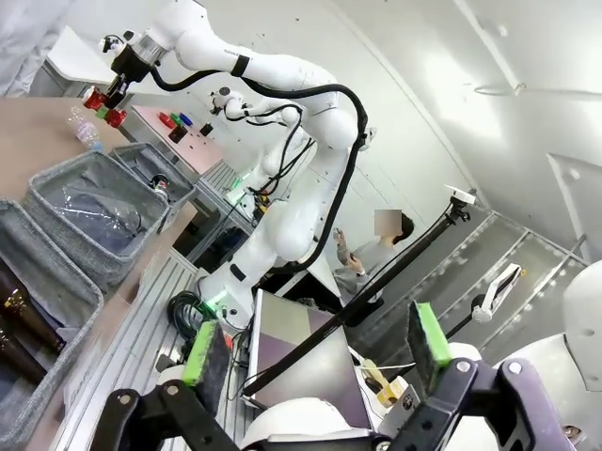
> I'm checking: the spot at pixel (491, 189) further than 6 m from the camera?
No.
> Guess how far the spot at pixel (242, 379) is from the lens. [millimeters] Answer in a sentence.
From the lens, the spot at pixel (242, 379) is about 871 mm away.
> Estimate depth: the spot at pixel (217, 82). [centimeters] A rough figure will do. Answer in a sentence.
The range from the camera to the spot at pixel (217, 82) is 290 cm.
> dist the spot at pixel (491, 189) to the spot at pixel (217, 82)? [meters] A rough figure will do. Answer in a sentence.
The distance from the spot at pixel (491, 189) to the spot at pixel (217, 82) is 2.95 m.
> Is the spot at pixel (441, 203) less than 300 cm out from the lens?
No.
